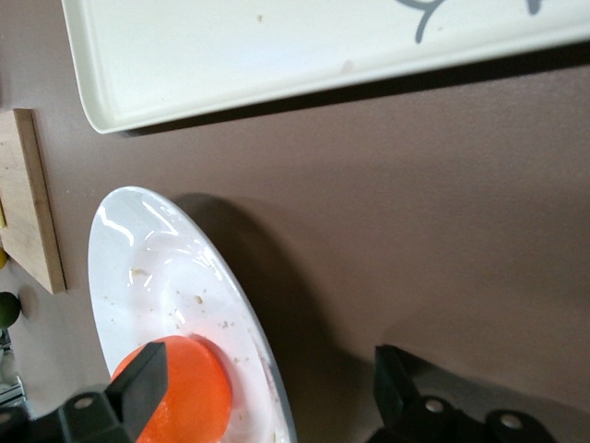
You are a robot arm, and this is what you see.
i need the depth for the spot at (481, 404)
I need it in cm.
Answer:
Looks like 12.0 centimeters.
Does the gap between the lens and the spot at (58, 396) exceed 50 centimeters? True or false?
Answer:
True.
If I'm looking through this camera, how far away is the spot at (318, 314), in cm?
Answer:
About 16.3 centimeters.
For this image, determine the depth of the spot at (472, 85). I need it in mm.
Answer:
The camera is 103 millimeters from the spot at (472, 85).
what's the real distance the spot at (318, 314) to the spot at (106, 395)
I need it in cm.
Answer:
Straight line: 8.8 centimeters.
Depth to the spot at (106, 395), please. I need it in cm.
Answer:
11.2 centimeters from the camera.
